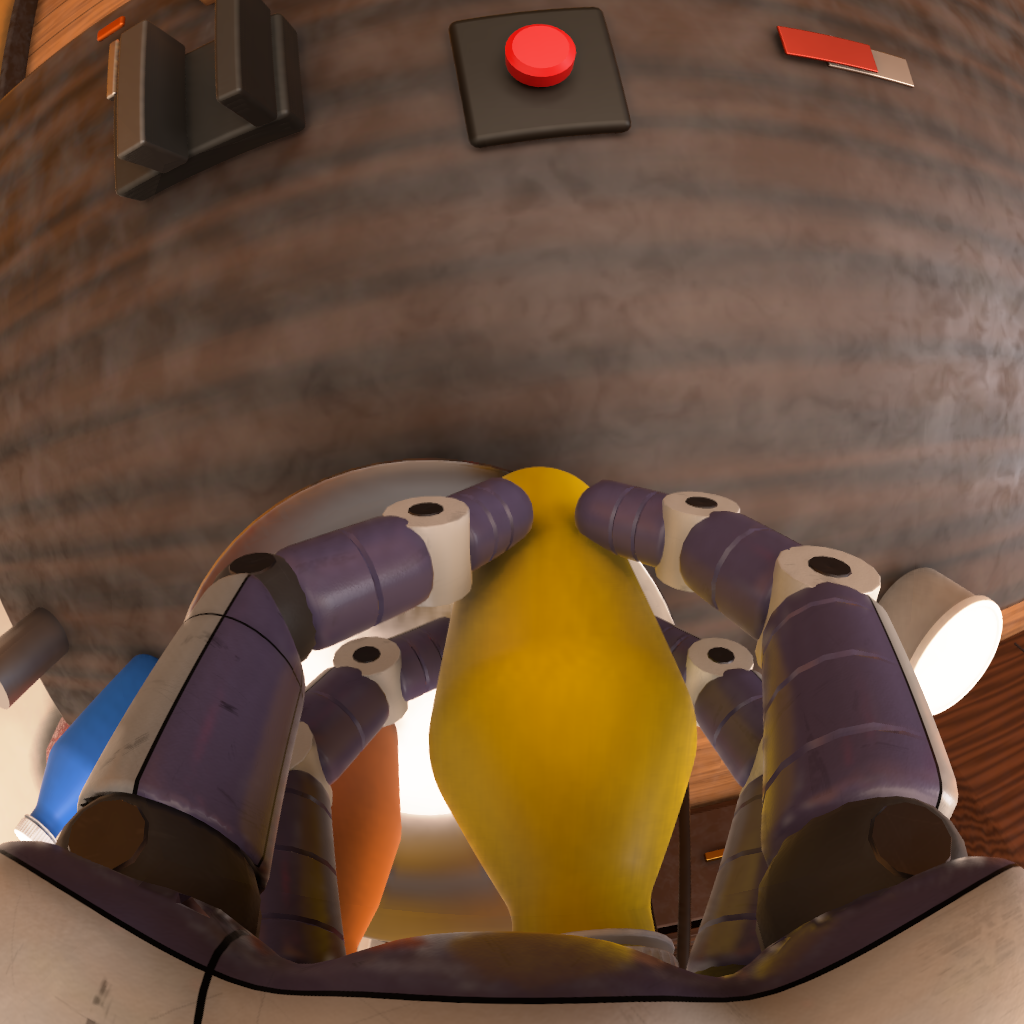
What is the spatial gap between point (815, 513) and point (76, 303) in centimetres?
59.7

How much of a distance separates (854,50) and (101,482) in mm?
678

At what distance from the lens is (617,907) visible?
0.237 feet

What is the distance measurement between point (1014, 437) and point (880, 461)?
185mm

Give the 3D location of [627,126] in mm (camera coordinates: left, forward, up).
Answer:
(-69, 243, 231)

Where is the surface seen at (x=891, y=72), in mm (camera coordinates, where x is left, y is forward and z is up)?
(-289, 209, 335)

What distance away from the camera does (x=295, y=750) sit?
13.0cm

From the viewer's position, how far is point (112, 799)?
0.147ft

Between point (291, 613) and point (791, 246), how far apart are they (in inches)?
13.69

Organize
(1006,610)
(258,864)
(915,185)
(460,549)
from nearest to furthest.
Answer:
(258,864) → (460,549) → (915,185) → (1006,610)

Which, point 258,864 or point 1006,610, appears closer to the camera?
point 258,864

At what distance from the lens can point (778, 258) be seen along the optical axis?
0.276 m

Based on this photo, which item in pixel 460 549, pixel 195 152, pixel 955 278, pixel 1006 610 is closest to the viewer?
pixel 460 549

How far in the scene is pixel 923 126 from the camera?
226 mm

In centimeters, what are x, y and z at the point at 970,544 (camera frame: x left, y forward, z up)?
(-42.8, 34.5, -3.0)

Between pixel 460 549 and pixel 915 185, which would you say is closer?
pixel 460 549

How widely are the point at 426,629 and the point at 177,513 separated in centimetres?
27.0

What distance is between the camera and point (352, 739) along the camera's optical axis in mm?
150

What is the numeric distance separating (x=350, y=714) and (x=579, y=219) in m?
0.286

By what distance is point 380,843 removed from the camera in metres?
0.169

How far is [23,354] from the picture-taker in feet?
0.954

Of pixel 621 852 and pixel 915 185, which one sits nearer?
pixel 621 852

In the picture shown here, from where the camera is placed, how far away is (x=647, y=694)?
4.28 inches
